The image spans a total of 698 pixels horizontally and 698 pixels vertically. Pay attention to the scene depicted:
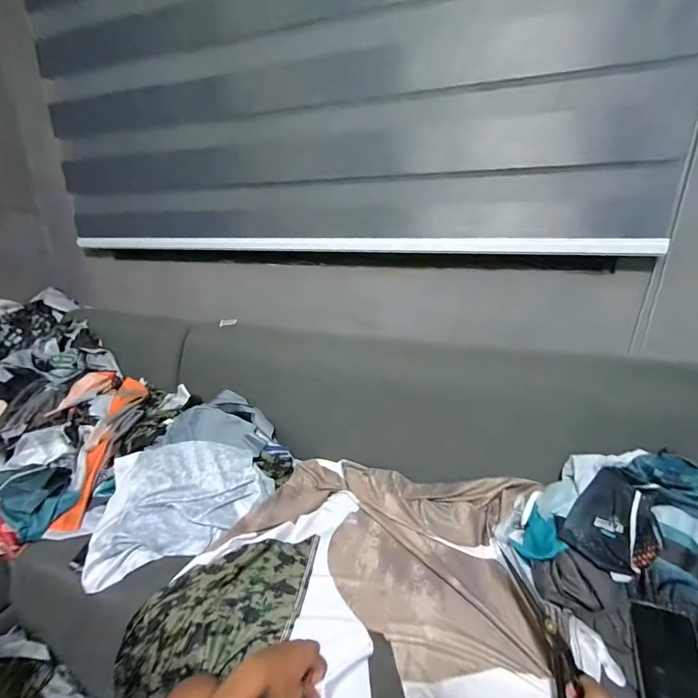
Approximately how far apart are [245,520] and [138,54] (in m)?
1.83

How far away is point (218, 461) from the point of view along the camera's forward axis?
0.88m

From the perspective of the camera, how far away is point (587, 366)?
2.920 feet

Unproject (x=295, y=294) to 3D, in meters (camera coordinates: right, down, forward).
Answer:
(-0.167, -0.169, 1.112)

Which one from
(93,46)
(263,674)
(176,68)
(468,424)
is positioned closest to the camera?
(263,674)

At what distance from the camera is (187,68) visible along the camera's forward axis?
1633 millimetres

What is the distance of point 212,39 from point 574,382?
2.01 metres

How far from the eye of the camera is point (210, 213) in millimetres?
1687

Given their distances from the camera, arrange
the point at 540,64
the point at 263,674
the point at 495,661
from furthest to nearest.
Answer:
1. the point at 540,64
2. the point at 495,661
3. the point at 263,674

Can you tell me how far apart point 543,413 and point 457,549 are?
42.5cm

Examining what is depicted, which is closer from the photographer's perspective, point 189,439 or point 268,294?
point 189,439

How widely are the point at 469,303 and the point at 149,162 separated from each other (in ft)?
4.79

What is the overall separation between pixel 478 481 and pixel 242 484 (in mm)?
566

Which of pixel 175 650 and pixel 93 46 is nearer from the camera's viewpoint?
pixel 175 650

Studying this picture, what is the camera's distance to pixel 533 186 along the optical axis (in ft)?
2.82

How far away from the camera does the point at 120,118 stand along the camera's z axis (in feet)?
4.50

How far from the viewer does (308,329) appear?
3.734 feet

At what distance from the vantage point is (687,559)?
1.941ft

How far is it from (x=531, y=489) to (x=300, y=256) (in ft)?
3.30

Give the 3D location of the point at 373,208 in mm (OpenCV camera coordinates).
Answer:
(78, -455, 1152)

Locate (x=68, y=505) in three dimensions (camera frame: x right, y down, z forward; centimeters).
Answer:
(-63.9, 35.7, 80.9)

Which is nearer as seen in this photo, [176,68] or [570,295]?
[570,295]

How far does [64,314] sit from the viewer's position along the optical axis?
1.41m
